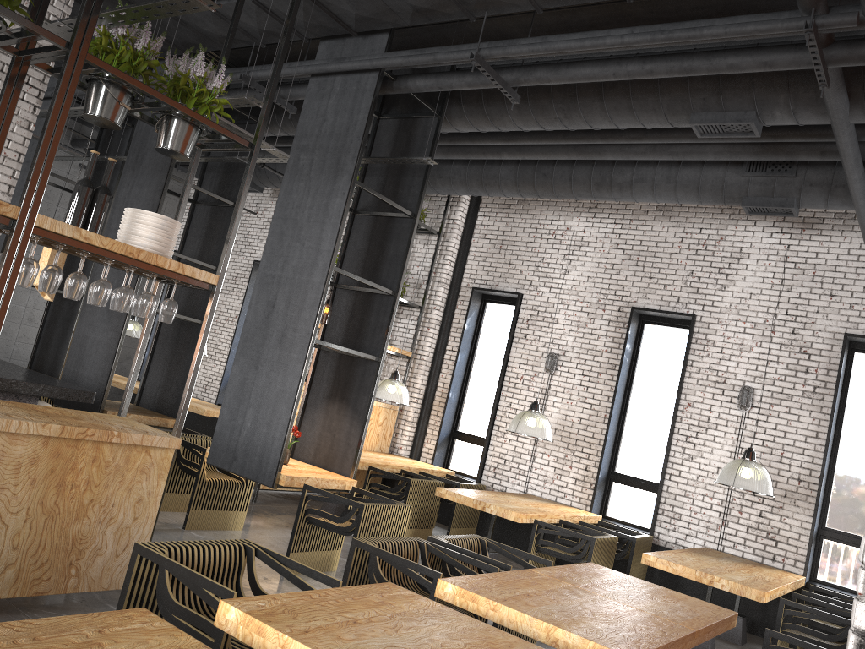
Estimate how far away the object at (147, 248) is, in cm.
449.0
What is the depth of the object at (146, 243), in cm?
449.4
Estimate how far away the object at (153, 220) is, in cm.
450.8
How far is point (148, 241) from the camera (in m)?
4.478
